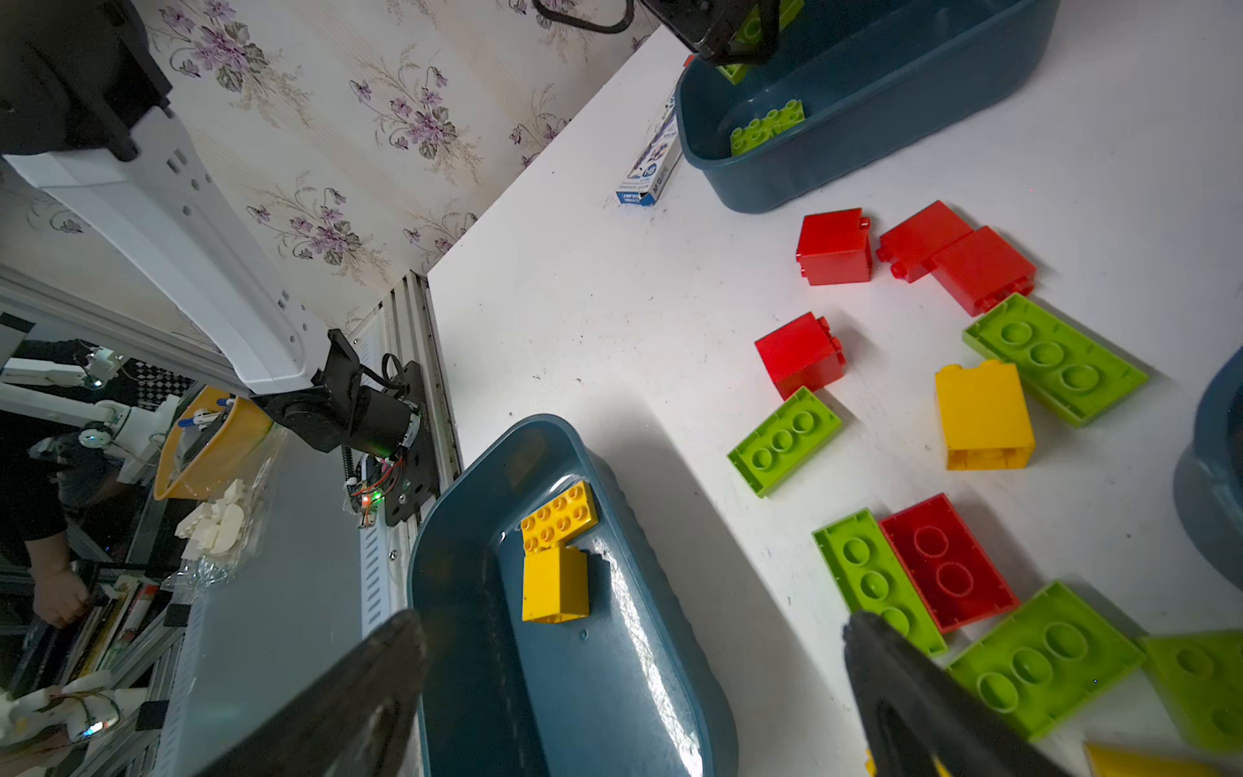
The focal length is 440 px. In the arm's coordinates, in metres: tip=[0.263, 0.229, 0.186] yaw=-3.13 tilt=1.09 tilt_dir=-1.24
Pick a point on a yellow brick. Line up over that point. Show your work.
Yellow brick: pixel (563, 519)
Going straight down, the gripper lands at: (801, 645)
Offset right in the picture ≈ -0.153 m
Offset up in the picture ≈ 0.080 m
Picture right, in the arm's axes = (cos(yaw), sin(yaw)) = (cos(-3.13), sin(-3.13)) = (-1.000, -0.012)
Picture up, in the arm's axes = (-sin(yaw), cos(yaw)) = (0.012, -1.000)
Move = offset right × picture right + offset up × picture up = -0.153 × (-1.000, -0.012) + 0.080 × (0.012, -1.000) = (0.154, -0.078) m
Target = tip + move = (0.263, 0.229) + (0.154, -0.078) = (0.417, 0.151) m
Length of the move = √(0.154² + (-0.078)²) = 0.173 m
Lined up to begin with (within 0.02 m)? 0.173 ≥ 0.02, so no
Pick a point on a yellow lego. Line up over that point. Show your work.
Yellow lego: pixel (986, 425)
Going straight down, the gripper lands at: (801, 645)
Offset right in the picture ≈ 0.105 m
Offset up in the picture ≈ 0.080 m
Picture right, in the arm's axes = (cos(yaw), sin(yaw)) = (cos(-3.13), sin(-3.13)) = (-1.000, -0.012)
Picture up, in the arm's axes = (-sin(yaw), cos(yaw)) = (0.012, -1.000)
Move = offset right × picture right + offset up × picture up = 0.105 × (-1.000, -0.012) + 0.080 × (0.012, -1.000) = (-0.104, -0.081) m
Target = tip + move = (0.263, 0.229) + (-0.104, -0.081) = (0.159, 0.148) m
Length of the move = √((-0.104)² + (-0.081)²) = 0.132 m
Lined up to begin with (within 0.02 m)? 0.132 ≥ 0.02, so no
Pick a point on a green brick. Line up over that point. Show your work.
Green brick: pixel (1072, 373)
Going straight down, the gripper lands at: (801, 645)
Offset right in the picture ≈ 0.149 m
Offset up in the picture ≈ 0.103 m
Picture right, in the arm's axes = (cos(yaw), sin(yaw)) = (cos(-3.13), sin(-3.13)) = (-1.000, -0.012)
Picture up, in the arm's axes = (-sin(yaw), cos(yaw)) = (0.012, -1.000)
Move = offset right × picture right + offset up × picture up = 0.149 × (-1.000, -0.012) + 0.103 × (0.012, -1.000) = (-0.148, -0.105) m
Target = tip + move = (0.263, 0.229) + (-0.148, -0.105) = (0.115, 0.124) m
Length of the move = √((-0.148)² + (-0.105)²) = 0.181 m
Lined up to begin with (within 0.02 m)? 0.181 ≥ 0.02, so no
